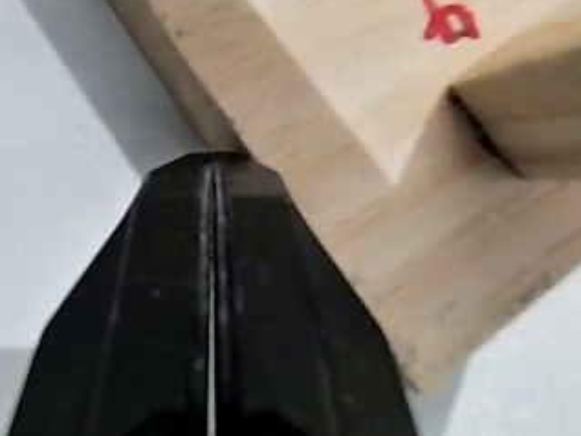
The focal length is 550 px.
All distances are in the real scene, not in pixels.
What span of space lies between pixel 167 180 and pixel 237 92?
0.066ft

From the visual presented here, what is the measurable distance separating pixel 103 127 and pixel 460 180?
0.07 metres

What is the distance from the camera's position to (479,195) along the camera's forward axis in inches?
3.91

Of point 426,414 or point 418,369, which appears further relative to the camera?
point 426,414

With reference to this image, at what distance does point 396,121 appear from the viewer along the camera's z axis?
0.10m

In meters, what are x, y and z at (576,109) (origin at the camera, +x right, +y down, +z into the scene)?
(0.039, -0.015, 0.082)

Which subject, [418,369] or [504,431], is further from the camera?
[504,431]

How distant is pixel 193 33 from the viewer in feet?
0.30

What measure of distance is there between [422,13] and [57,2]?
0.08m

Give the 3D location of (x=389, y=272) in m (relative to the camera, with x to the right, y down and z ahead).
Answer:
(0.015, 0.008, 0.090)

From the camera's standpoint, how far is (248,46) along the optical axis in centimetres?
9.4

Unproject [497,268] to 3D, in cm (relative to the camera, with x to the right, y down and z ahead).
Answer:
(3.3, 0.8, 9.8)

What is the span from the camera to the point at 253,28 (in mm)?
95

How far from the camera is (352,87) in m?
0.10

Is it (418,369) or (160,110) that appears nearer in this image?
(418,369)

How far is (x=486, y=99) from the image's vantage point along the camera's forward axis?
9.6cm

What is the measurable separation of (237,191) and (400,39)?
0.04m

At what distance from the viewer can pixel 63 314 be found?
6.1cm

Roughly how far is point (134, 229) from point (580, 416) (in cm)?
8.9

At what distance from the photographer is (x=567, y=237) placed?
10.2 cm

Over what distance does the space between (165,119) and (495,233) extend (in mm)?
65
